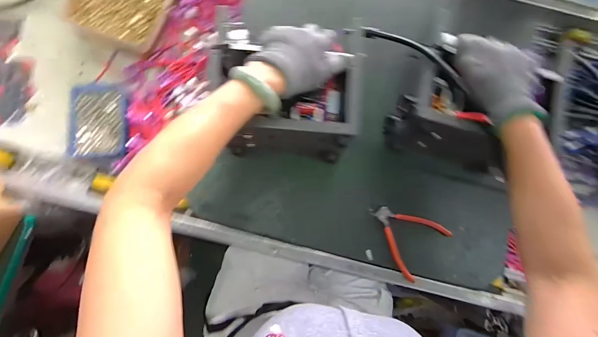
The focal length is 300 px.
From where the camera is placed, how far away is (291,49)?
1.264 feet

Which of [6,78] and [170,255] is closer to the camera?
[170,255]

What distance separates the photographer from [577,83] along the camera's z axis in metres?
0.669

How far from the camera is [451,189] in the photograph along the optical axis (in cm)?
59.8

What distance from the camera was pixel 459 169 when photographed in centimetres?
57.2

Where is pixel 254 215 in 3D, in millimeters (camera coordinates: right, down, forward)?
(-78, 82, 532)

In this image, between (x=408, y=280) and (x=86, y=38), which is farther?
(x=86, y=38)

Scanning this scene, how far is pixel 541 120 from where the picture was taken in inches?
14.83

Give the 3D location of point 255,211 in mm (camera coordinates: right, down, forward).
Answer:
(-76, 76, 532)

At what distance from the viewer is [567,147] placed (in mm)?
652

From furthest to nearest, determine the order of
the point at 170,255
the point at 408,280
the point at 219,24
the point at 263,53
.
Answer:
the point at 408,280
the point at 219,24
the point at 263,53
the point at 170,255

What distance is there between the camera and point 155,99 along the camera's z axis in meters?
0.641

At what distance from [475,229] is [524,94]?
278mm

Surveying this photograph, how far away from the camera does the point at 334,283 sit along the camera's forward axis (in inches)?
24.52

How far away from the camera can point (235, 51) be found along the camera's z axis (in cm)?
43.7

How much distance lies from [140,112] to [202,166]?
0.381 meters

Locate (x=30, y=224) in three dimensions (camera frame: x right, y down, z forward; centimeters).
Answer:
(-46.8, 9.8, 52.9)

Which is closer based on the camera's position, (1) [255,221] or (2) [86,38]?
(1) [255,221]

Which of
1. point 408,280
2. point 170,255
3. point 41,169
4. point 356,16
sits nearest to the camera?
point 170,255

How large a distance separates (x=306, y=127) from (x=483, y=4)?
1.833 ft

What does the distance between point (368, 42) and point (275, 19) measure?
229mm

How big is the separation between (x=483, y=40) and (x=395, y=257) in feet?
1.176

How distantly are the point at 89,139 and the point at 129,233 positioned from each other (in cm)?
42.9
